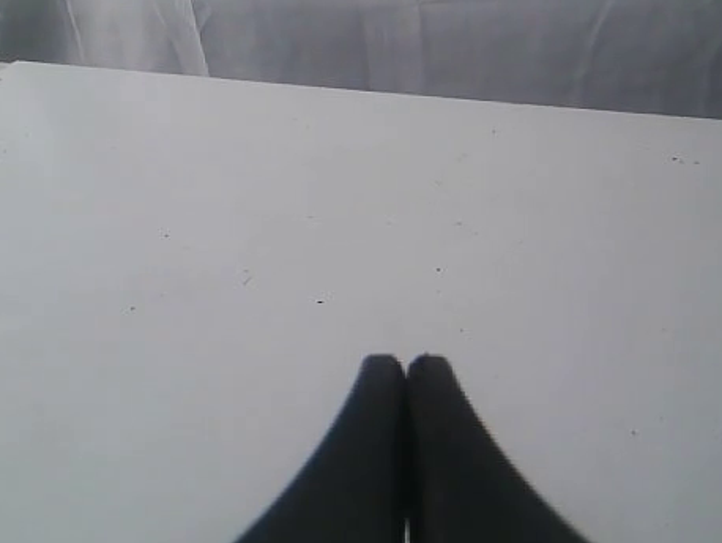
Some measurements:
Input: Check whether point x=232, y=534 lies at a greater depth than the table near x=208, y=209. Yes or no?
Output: No.
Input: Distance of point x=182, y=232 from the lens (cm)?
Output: 57.5 cm.
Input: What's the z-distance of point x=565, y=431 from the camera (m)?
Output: 0.402 m.
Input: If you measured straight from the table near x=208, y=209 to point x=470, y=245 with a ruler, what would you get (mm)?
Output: 204 mm.
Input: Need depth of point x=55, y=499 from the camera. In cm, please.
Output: 39.2 cm.
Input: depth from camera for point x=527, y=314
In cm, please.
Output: 47.6 cm.
